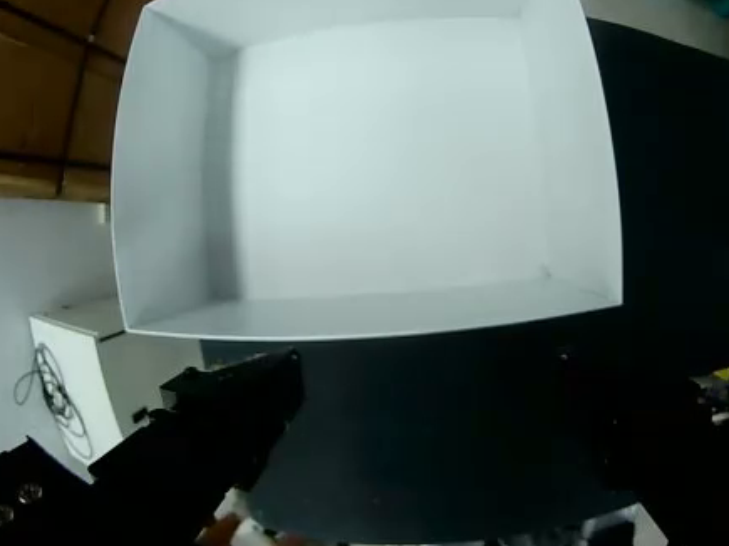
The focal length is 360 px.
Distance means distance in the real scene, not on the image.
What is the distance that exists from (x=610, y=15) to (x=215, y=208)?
4.987ft

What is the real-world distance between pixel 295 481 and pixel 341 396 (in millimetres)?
160

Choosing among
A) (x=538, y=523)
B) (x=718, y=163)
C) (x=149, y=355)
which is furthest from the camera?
(x=149, y=355)

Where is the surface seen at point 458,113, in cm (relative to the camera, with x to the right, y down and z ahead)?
(9.0, -15.8, 31.6)

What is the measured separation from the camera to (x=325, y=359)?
37.2cm

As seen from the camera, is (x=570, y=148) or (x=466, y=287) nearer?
(x=570, y=148)

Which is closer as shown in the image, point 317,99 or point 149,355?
point 317,99

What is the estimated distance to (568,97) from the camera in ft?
0.708

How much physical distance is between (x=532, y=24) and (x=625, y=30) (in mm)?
161

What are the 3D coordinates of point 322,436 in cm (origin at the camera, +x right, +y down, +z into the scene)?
(-5.5, 19.3, 38.7)

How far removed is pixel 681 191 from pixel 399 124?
0.341m

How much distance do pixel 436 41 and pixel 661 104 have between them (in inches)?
11.13

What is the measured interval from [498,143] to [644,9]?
148.5 cm

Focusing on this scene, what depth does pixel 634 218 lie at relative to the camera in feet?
0.978

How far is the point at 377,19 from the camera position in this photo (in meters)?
0.307

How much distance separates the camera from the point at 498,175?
1.045ft

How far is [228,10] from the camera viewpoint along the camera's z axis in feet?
0.853

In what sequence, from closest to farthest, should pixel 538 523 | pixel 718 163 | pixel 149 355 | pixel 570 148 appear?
pixel 570 148 → pixel 718 163 → pixel 538 523 → pixel 149 355

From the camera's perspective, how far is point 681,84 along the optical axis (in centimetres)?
26.0

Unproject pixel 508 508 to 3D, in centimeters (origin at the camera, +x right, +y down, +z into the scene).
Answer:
(17.0, 32.0, 36.6)

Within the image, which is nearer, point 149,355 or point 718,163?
point 718,163

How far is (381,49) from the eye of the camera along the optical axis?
31.9cm

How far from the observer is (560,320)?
0.326 metres
